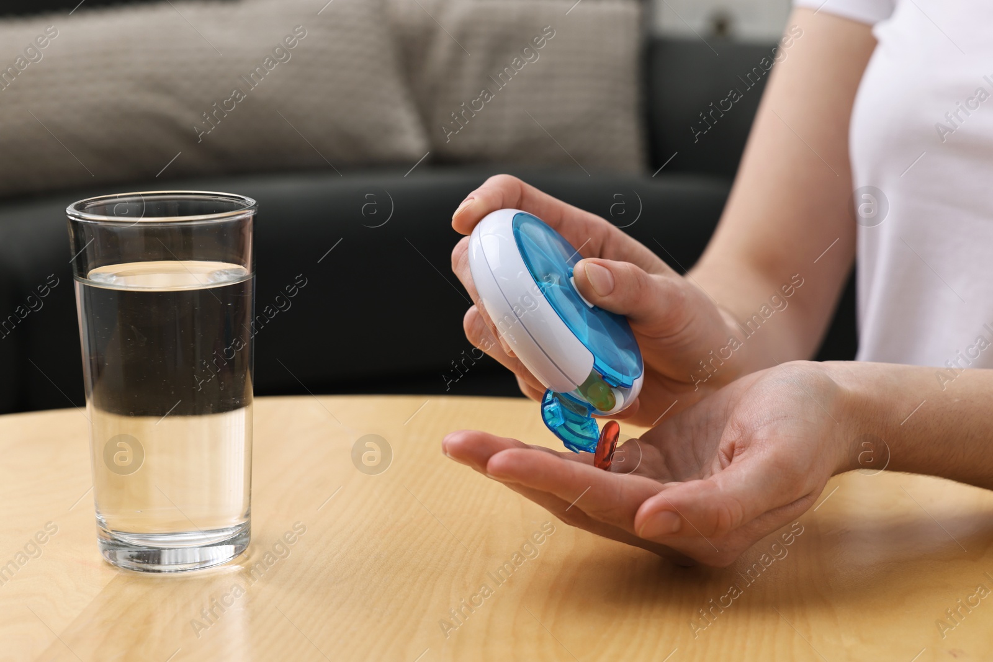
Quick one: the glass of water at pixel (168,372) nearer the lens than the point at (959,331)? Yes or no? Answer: yes
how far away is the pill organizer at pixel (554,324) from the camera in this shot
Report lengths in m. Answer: around 0.524 metres
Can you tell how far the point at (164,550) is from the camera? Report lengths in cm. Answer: around 51.1 centimetres
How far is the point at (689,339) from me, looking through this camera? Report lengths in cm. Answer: around 65.8 centimetres
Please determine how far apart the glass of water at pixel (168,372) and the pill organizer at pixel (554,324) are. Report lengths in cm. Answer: around 14.0 centimetres
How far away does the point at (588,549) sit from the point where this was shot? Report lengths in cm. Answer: around 54.6 centimetres
